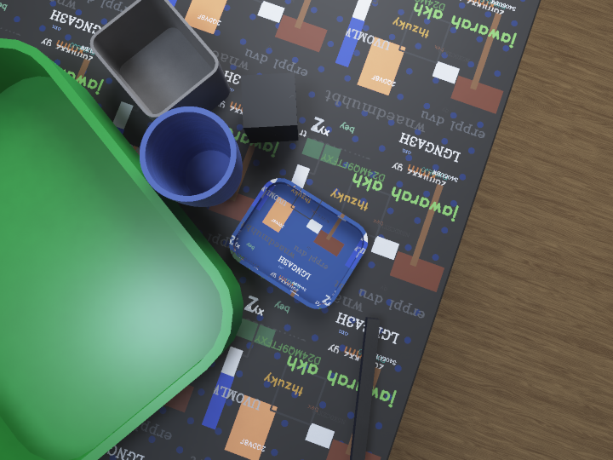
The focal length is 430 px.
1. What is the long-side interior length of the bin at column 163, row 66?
80 millimetres.
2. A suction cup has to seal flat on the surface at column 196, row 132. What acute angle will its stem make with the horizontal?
6°.
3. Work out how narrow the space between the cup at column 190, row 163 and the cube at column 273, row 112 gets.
12 millimetres.
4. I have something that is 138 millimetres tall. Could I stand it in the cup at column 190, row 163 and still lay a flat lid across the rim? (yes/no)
No.
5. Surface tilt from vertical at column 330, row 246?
90°.
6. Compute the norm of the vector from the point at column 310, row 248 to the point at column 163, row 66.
206 millimetres.
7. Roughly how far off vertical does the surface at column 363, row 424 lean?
90°.
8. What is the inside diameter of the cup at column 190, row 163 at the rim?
59 millimetres.
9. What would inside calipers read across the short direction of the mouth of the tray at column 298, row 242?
74 millimetres.
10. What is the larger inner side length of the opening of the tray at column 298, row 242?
94 millimetres.
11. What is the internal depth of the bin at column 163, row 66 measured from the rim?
48 millimetres.
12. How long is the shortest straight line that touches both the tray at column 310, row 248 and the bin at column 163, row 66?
84 millimetres.
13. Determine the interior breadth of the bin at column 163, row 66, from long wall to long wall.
65 millimetres.
